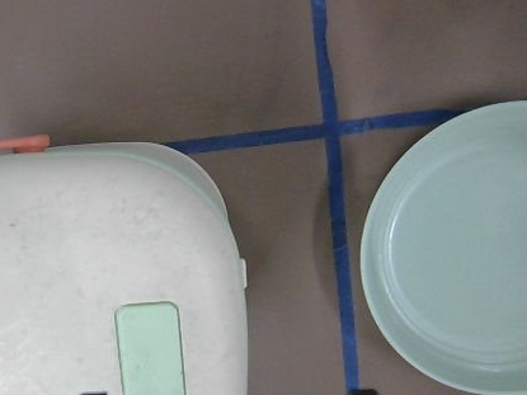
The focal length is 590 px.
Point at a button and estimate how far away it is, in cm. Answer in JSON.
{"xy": [150, 353], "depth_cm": 24.1}
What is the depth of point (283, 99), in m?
0.403
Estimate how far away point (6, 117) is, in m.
0.417
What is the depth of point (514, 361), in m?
0.413
